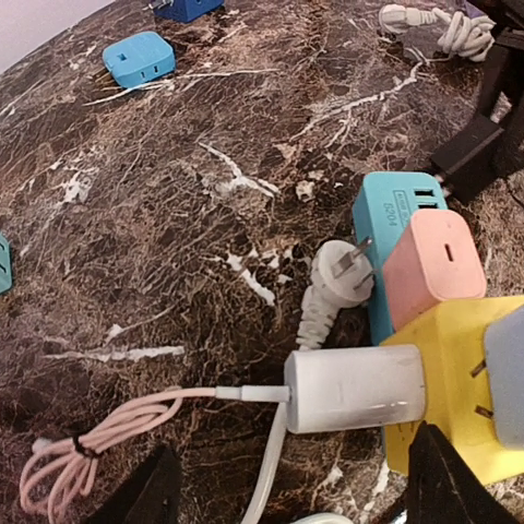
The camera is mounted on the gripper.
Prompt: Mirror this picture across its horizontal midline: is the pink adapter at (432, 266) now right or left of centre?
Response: right

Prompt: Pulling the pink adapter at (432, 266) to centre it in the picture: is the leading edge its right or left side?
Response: left

